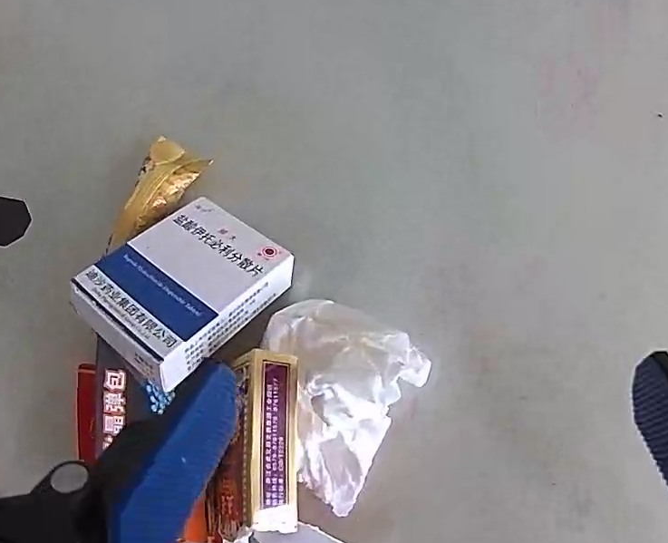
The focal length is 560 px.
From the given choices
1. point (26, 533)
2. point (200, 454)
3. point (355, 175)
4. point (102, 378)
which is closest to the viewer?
point (26, 533)

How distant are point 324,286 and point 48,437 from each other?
0.20 metres

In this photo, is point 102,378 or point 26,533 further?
point 102,378

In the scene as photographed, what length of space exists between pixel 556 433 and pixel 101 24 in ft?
1.25

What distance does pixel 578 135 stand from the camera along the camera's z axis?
243 millimetres

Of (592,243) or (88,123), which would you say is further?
(88,123)

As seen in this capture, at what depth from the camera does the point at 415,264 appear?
0.26 metres

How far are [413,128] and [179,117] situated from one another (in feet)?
0.46

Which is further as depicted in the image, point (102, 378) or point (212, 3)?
point (212, 3)

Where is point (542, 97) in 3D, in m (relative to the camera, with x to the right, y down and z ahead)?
(0.101, -0.086, 0.251)

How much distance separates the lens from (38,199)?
331mm

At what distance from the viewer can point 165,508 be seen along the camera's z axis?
8.8 cm

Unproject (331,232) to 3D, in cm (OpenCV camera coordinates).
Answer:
(-0.1, -1.9, 26.9)

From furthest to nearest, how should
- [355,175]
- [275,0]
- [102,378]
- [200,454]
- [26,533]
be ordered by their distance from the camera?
1. [275,0]
2. [355,175]
3. [102,378]
4. [200,454]
5. [26,533]

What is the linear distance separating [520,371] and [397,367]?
0.06 metres

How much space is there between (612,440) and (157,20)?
359mm

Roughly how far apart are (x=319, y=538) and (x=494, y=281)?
136mm

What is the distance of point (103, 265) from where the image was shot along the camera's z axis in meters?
0.23

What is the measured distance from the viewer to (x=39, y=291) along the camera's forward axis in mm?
317

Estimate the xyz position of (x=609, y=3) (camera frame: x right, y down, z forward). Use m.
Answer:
(0.145, -0.145, 0.249)

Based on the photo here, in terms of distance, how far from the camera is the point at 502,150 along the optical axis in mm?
253

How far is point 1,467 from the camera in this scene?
0.31 m

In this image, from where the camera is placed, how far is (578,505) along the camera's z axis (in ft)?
0.70
